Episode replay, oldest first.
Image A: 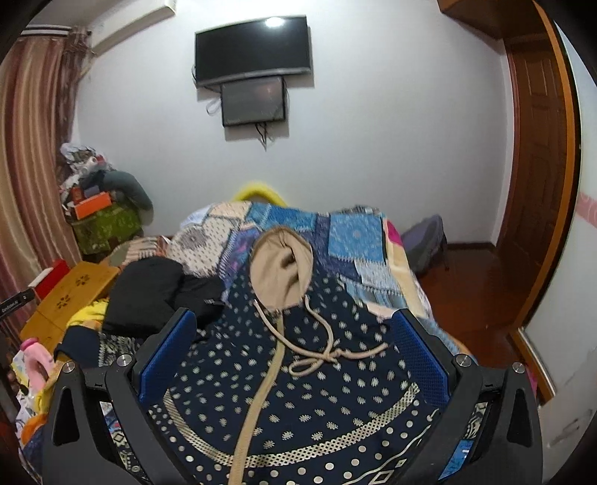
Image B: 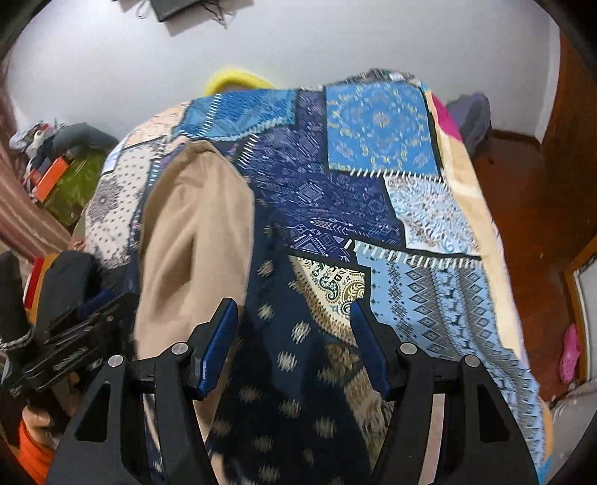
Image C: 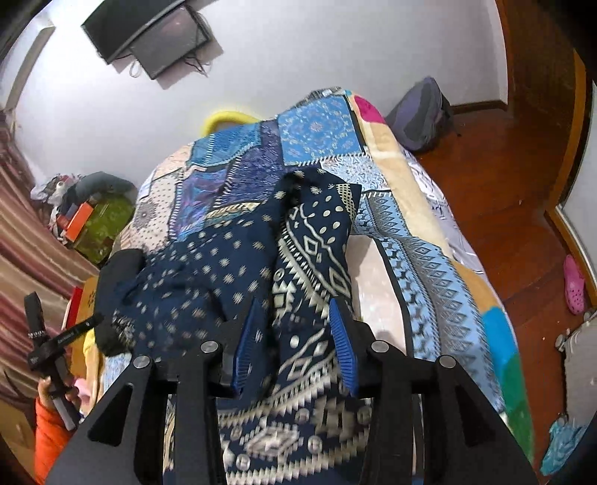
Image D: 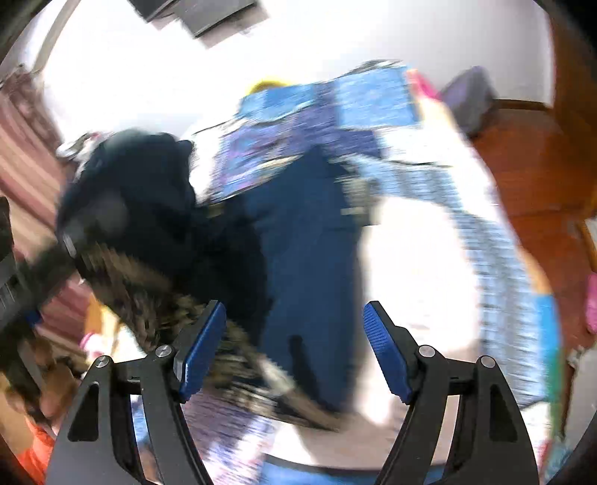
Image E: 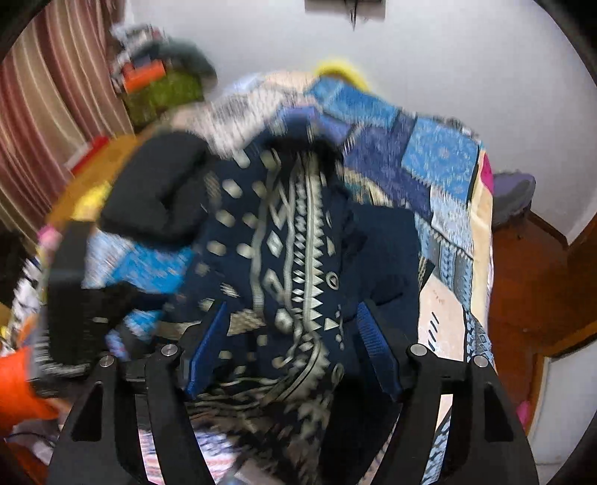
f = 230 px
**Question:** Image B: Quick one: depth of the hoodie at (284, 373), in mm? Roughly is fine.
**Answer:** Roughly 102 mm.

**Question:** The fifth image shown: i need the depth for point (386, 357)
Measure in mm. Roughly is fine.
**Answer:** 75 mm.

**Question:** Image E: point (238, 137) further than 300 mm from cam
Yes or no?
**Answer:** Yes

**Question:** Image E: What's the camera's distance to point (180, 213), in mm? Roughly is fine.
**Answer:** 293 mm or so.

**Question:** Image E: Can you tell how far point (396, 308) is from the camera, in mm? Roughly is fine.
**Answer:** It's roughly 172 mm from the lens.

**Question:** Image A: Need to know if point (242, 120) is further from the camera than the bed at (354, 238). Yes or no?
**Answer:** Yes

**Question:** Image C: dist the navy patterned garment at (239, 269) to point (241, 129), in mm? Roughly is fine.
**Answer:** Around 514 mm, point to point.

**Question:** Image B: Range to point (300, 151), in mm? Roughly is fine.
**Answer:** Close to 313 mm.

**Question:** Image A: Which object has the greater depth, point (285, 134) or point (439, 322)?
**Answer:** Point (285, 134) is more distant.

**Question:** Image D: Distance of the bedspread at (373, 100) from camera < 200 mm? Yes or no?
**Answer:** No

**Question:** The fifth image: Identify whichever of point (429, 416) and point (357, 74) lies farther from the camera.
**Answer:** Farther: point (357, 74)

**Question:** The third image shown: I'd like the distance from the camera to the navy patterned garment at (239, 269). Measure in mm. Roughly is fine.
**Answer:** Maybe 236 mm.

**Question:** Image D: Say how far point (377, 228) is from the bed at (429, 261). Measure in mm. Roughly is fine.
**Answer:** Roughly 56 mm.

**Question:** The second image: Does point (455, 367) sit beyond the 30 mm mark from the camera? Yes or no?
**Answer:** Yes

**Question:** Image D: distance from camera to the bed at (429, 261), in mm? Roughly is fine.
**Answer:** Its depth is about 171 mm.

